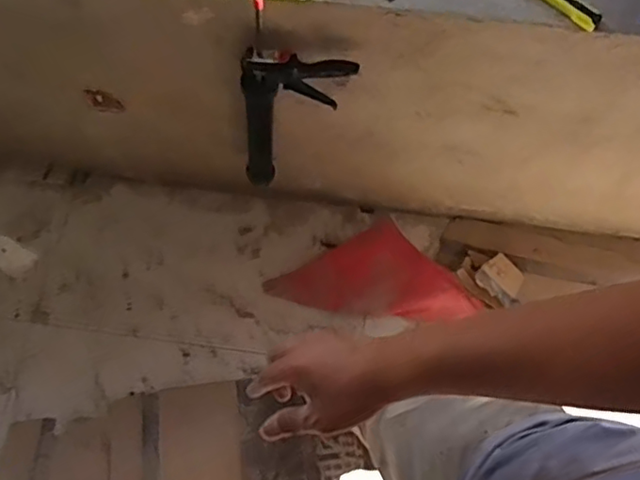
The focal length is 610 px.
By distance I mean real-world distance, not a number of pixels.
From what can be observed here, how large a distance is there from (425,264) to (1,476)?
1.086 metres

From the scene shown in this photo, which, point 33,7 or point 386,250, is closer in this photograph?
point 33,7

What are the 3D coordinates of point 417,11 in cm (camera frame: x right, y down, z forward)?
(14.2, -33.1, 86.3)

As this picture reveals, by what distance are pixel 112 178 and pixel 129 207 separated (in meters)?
0.090

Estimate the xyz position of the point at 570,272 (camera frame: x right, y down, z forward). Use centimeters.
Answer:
(64.6, 8.2, 155.0)

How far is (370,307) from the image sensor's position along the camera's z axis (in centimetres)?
150.6

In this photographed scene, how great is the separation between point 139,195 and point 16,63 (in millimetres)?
452

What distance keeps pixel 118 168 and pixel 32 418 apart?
63.5 centimetres

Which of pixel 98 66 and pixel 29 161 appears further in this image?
pixel 29 161

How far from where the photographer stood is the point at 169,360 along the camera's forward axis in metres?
1.485

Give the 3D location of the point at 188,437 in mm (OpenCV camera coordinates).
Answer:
(-297, 447, 1422)

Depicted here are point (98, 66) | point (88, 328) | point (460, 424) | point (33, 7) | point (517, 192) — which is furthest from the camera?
point (88, 328)

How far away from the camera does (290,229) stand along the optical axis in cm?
158.8

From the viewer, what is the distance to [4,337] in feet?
5.040

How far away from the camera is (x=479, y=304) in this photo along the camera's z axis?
1467 mm

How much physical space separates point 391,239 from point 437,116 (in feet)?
1.526

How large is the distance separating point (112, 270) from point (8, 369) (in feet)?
1.071

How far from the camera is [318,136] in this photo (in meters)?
1.241

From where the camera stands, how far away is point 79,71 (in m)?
1.213

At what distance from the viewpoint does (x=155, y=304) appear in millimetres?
1528

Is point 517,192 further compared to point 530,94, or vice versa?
point 517,192

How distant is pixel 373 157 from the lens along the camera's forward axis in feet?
4.296

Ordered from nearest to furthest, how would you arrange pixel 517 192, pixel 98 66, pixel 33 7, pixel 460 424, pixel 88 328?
pixel 460 424
pixel 33 7
pixel 98 66
pixel 517 192
pixel 88 328
